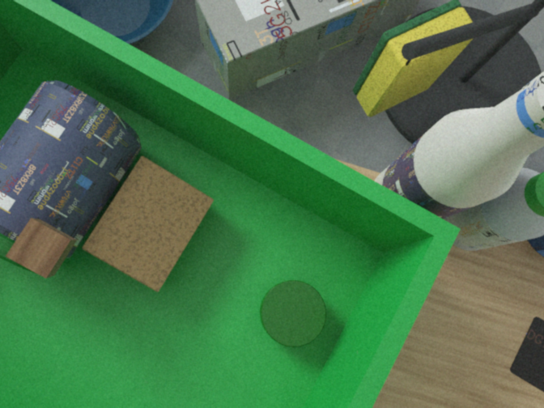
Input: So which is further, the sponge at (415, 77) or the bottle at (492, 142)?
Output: The sponge
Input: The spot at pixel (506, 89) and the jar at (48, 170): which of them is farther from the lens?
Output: The spot at pixel (506, 89)
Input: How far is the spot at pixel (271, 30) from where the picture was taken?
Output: 39.7 centimetres
